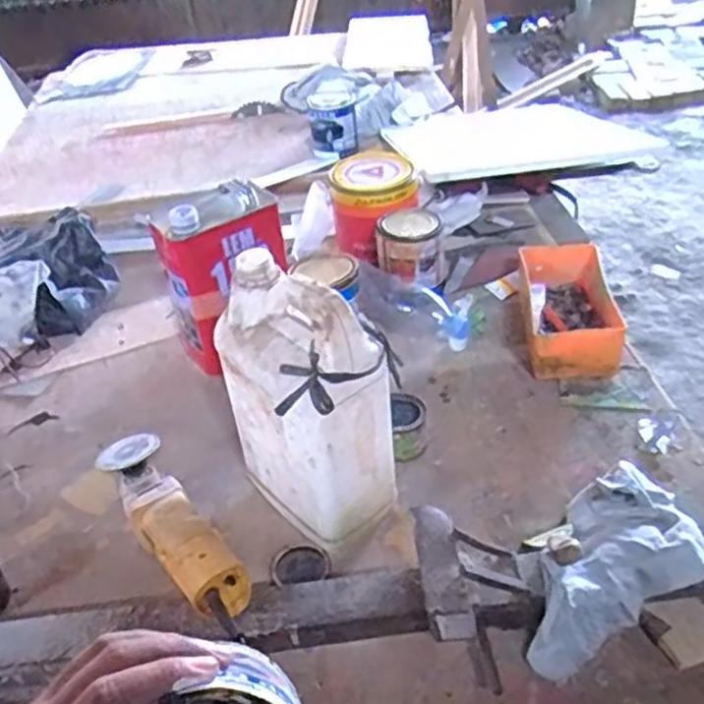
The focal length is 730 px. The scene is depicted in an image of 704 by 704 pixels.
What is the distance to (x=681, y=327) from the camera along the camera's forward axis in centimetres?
233.6

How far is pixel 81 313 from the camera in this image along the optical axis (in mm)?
1195

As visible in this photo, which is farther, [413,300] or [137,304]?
[137,304]

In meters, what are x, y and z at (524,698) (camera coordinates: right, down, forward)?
(0.161, 0.323, 0.675)

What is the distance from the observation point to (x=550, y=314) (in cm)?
113.5

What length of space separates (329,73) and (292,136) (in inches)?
8.93

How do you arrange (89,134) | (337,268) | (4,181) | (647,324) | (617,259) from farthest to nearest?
(617,259)
(647,324)
(89,134)
(4,181)
(337,268)

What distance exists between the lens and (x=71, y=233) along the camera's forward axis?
128.0 centimetres

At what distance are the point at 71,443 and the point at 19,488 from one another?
0.298 ft

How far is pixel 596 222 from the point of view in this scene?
275.6cm

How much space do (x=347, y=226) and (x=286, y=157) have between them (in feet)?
1.686

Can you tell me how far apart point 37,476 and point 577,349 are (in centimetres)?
74.1

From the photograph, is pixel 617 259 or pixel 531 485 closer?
pixel 531 485

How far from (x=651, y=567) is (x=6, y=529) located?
73.8 centimetres

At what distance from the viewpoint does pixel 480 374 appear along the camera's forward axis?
1.042 metres

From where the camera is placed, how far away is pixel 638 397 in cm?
97.3

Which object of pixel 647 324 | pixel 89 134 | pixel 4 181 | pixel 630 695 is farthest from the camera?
pixel 647 324

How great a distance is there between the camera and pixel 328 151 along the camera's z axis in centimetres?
164.8

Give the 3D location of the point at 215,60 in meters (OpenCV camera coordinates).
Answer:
(-0.426, -0.912, 2.269)

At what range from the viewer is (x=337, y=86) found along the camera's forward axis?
1.887 m

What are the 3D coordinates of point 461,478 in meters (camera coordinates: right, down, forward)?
(0.135, 0.156, 0.896)

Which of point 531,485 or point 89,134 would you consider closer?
point 531,485

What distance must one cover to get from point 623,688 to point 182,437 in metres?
0.625
